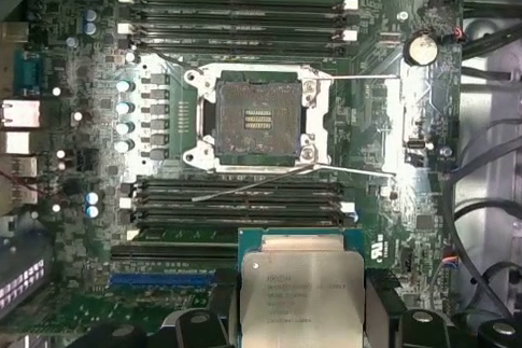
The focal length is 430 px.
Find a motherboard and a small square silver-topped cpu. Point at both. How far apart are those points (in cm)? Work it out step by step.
Motherboard: pixel (181, 116), depth ≈ 29.9 cm
Small square silver-topped cpu: pixel (300, 296), depth ≈ 14.3 cm
Offset in the image plane ≈ 9.8 cm
Depth offset = 29.9 - 14.3 = 15.6 cm
Distance = √(offset in the image plane² + depth offset²) = √(9.8² + 15.6²) = 18.4 cm
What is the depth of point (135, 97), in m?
0.297
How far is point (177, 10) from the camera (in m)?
0.295
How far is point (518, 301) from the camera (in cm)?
32.8
